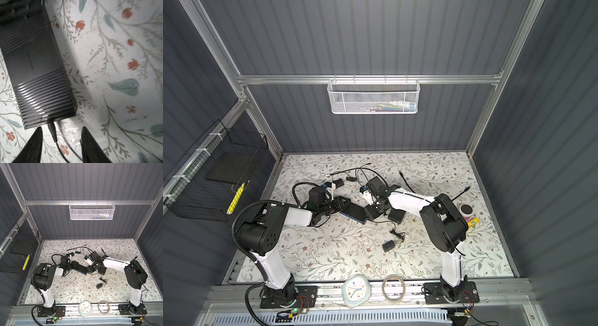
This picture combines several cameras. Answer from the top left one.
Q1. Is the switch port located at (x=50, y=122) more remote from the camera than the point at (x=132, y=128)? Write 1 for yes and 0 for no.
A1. 0

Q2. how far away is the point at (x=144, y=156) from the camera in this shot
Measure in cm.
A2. 12.9

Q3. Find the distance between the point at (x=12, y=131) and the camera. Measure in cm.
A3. 12.7

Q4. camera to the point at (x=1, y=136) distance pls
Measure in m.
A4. 0.128

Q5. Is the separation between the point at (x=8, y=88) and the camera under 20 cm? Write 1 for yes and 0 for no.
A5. 1

